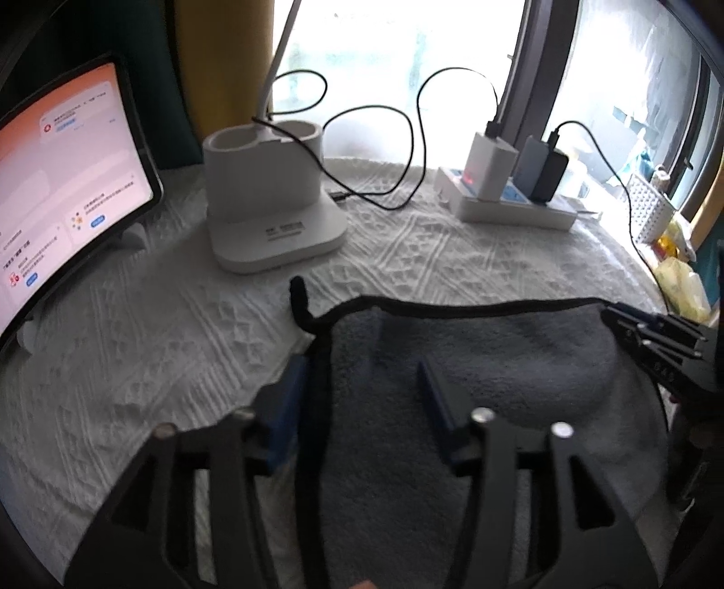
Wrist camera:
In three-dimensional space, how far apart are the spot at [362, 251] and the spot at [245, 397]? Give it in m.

Estimated: 0.128 meters.

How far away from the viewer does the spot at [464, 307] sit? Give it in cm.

It's roughly 16.7 centimeters from the lens.

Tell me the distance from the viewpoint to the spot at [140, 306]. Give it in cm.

14.2 centimeters or so.

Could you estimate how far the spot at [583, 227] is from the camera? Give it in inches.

It's roughly 11.8 inches from the lens.

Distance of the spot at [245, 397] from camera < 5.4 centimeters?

No

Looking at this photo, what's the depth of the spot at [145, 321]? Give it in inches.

5.4 inches.

